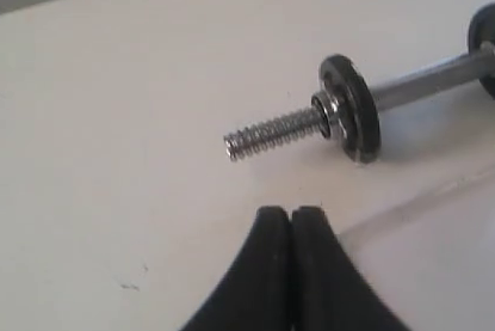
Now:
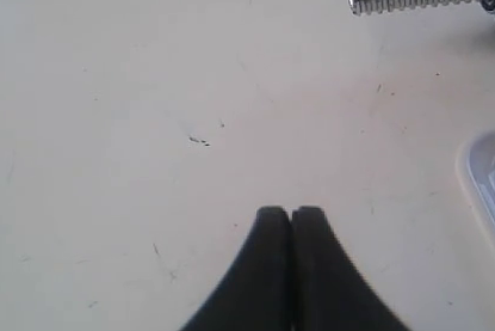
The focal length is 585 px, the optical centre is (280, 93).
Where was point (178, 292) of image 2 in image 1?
out of view
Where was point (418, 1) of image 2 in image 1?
[275, 143]
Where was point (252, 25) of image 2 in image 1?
[152, 171]
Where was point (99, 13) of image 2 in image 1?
[18, 184]
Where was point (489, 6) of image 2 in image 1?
[326, 135]
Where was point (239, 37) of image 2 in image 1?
[144, 184]
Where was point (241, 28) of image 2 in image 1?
[144, 175]
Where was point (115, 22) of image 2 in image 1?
[34, 189]
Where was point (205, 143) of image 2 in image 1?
[135, 288]
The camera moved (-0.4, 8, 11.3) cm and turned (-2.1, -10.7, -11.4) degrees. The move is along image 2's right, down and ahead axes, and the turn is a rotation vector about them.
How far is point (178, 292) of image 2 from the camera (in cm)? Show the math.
In image 1: out of view, so can't triangulate
Depth ≈ 25.5 cm
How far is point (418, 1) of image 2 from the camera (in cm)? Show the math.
In image 1: (275, 143)
Lens distortion: small
With the camera's turn undone = (275, 143) rotated by (2.1, 10.7, 11.4) degrees = (377, 131)
Parallax in y = 131 - 1 = 130 px
Pixels from centre = 131 - 93 = 38 px
Depth = (focal length × move down - pixels from centre × move ahead) / parallax = (585 × 8 - 38 × 11.3) / 130 = (4680 - 429.4) / 130 = 4250.6 / 130 = 32.7 cm
